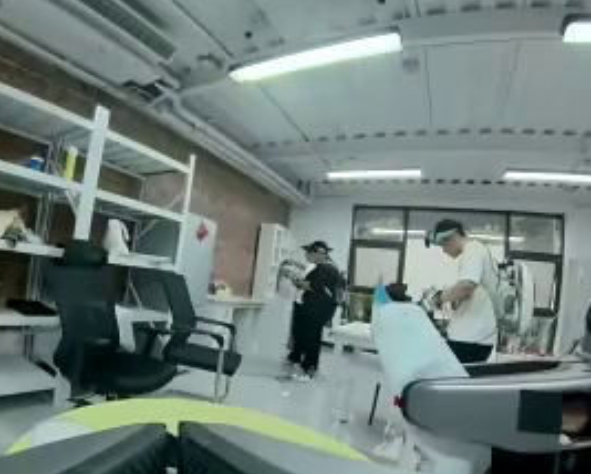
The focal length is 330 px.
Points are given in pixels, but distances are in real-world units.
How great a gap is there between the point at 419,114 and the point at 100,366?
4145 millimetres

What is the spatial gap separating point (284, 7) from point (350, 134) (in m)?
2.473

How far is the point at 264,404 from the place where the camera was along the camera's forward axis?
286.5 cm

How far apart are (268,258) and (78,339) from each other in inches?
174.11

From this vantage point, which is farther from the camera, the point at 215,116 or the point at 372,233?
the point at 372,233

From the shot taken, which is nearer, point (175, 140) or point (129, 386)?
point (129, 386)

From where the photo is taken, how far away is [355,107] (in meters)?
4.022

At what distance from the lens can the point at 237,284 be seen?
530.8 centimetres

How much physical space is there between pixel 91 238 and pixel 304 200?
14.407 feet

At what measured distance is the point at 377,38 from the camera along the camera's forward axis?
2.193 m

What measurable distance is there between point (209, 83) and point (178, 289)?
2065 millimetres

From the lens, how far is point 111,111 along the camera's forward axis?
286.0cm

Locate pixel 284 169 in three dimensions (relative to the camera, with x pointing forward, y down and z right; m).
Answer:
(6.273, -1.241, -0.176)

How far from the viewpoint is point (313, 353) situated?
439.1 cm

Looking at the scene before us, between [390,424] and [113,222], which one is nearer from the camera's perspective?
[113,222]

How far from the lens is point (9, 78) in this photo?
1.851 m

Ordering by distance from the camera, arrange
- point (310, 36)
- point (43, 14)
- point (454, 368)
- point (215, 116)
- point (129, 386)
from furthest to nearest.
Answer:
point (215, 116), point (310, 36), point (43, 14), point (129, 386), point (454, 368)

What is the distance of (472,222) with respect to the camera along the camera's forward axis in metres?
6.341

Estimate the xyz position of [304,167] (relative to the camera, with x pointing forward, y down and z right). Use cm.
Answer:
(610.6, -123.4, 17.9)

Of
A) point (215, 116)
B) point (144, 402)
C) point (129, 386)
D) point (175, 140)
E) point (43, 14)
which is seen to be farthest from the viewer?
point (215, 116)

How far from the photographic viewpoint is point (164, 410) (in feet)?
2.138

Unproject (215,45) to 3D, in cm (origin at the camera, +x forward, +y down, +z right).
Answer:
(262.2, -164.0, -58.0)

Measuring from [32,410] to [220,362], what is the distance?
51.69 inches
